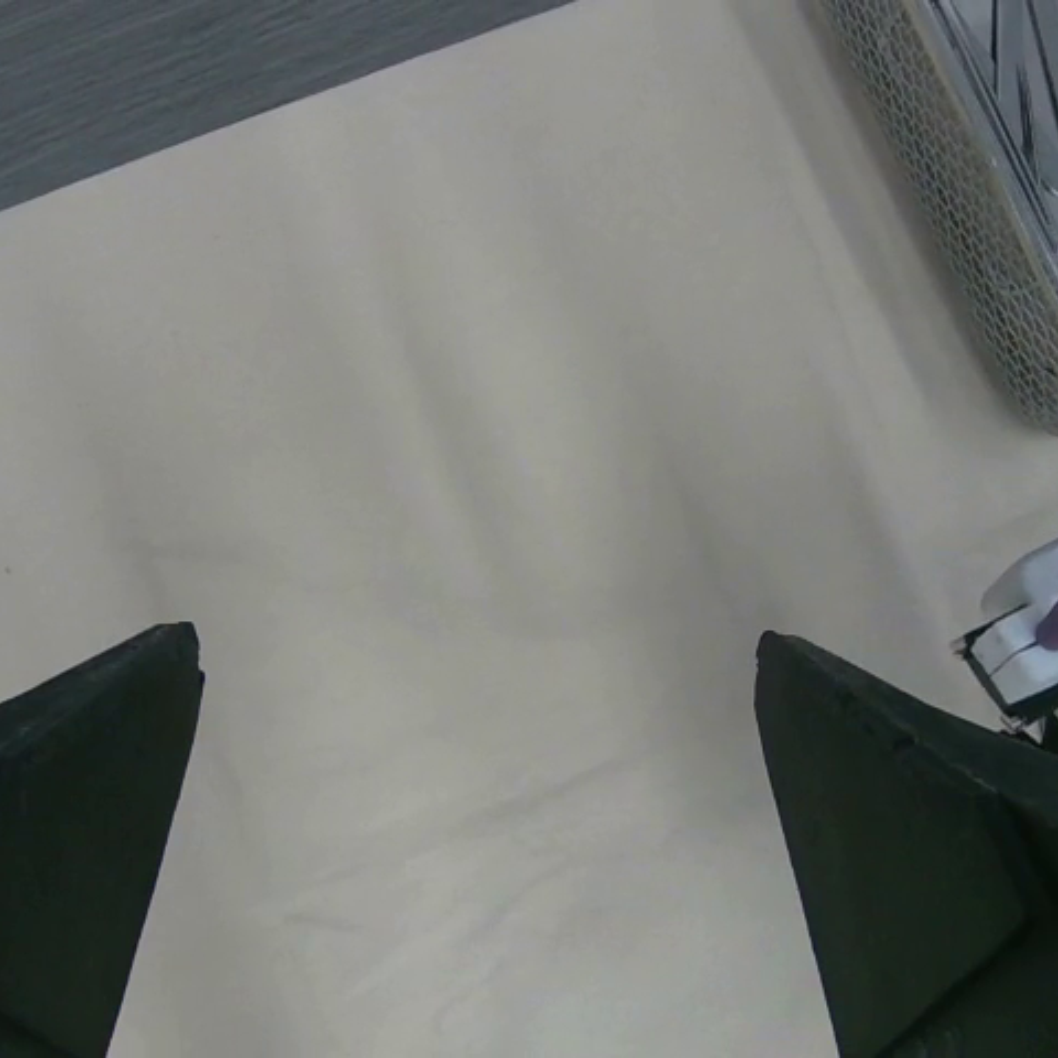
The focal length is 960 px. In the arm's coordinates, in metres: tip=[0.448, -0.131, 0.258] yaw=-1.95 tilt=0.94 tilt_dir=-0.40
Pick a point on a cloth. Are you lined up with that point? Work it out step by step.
Cloth: at (461, 386)
Where the gripper would land, going straight down: (471, 617)
Offset right in the image ≈ -0.003 m
Offset up in the image ≈ 0.092 m
Image right, in the arm's axes = (cos(yaw), sin(yaw)) = (cos(-1.95), sin(-1.95)) = (-0.370, -0.929)
Image up, in the arm's axes = (-sin(yaw), cos(yaw)) = (0.929, -0.370)
Move = offset right · image right + offset up · image up = -0.003 · (-0.370, -0.929) + 0.092 · (0.929, -0.370) = (0.087, -0.031) m
Target = tip + move = (0.448, -0.131) + (0.087, -0.031) = (0.535, -0.162) m
Length of the move = √(0.087² + (-0.031)²) = 0.092 m
Lined up (within 0.02 m)? 0.092 ≥ 0.02, so no
